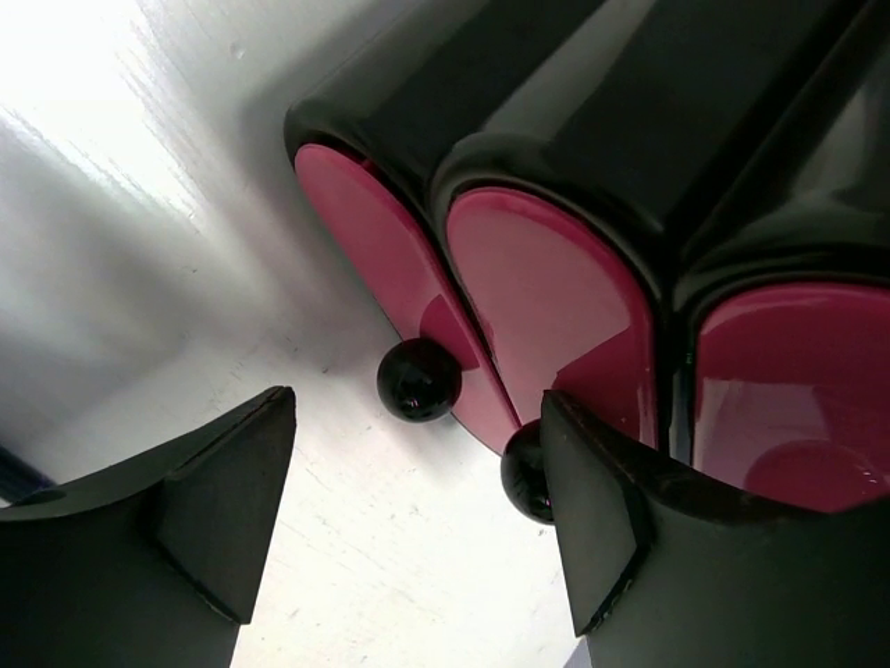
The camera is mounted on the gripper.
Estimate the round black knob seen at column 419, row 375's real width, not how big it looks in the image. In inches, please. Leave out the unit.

1.1

